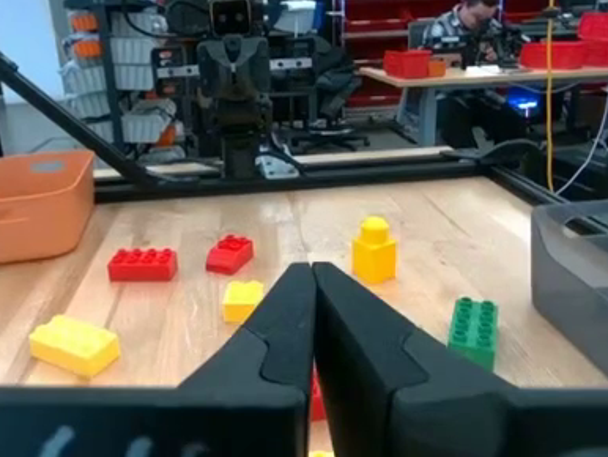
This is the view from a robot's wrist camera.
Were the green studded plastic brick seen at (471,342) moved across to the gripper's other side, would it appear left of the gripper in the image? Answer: Yes.
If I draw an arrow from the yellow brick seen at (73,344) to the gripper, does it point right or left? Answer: Right.
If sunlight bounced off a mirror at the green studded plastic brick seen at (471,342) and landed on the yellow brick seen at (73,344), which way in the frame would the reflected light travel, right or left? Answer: Left.
